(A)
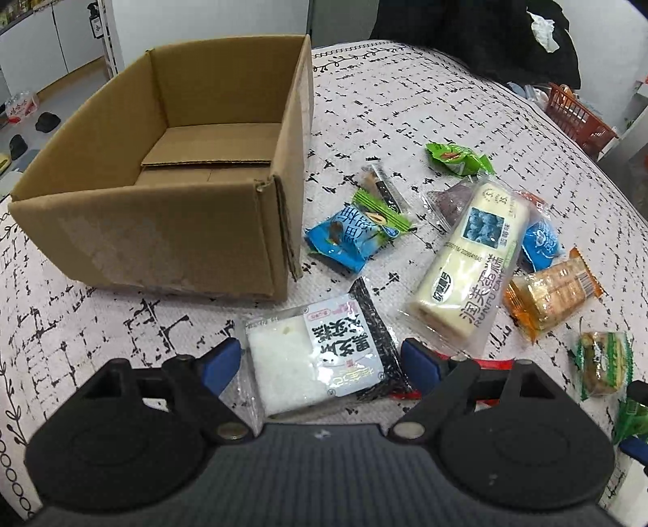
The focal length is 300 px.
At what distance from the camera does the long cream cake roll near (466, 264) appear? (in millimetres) 163 millimeters
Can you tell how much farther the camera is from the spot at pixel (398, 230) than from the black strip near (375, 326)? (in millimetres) 44 millimeters
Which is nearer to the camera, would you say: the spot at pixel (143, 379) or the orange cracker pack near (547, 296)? the spot at pixel (143, 379)
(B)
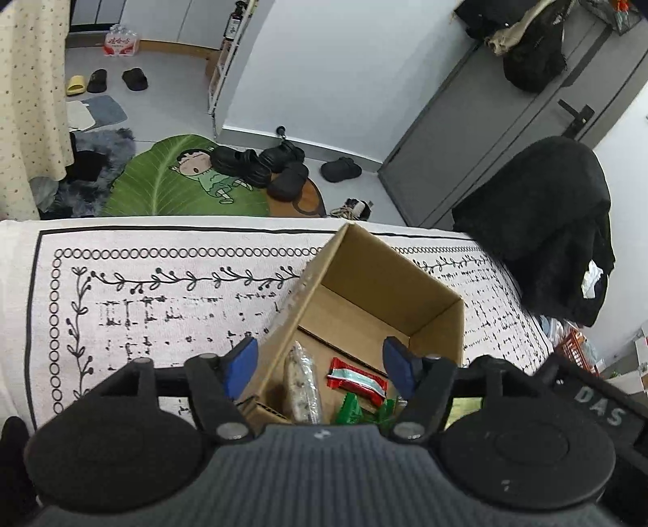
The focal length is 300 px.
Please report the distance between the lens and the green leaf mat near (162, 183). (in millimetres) 889 millimeters
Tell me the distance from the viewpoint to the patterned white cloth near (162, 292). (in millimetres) 258 millimeters
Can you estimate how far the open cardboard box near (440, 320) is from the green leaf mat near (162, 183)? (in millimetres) 949 millimeters
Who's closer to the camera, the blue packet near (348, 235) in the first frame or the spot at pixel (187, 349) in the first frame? the spot at pixel (187, 349) in the first frame
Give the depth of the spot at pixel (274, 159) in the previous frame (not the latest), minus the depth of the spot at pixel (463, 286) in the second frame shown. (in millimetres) -381 millimeters
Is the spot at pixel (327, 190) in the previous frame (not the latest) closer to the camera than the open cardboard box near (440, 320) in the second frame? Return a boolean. true
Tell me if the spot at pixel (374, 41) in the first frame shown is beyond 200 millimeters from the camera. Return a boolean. true
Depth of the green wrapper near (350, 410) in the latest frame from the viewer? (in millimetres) 243 millimeters
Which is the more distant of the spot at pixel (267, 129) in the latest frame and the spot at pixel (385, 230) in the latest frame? the spot at pixel (267, 129) in the latest frame
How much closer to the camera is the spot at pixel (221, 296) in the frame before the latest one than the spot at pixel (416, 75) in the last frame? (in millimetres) 962 millimeters
